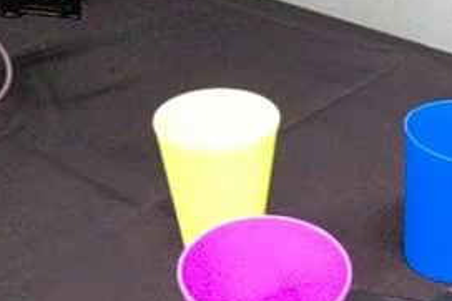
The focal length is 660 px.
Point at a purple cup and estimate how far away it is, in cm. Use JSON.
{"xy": [265, 281], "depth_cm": 28.5}
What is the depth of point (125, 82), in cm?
55.6
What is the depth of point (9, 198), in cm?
42.1
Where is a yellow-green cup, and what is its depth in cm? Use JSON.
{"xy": [241, 125], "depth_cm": 35.7}
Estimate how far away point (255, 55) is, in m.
0.599
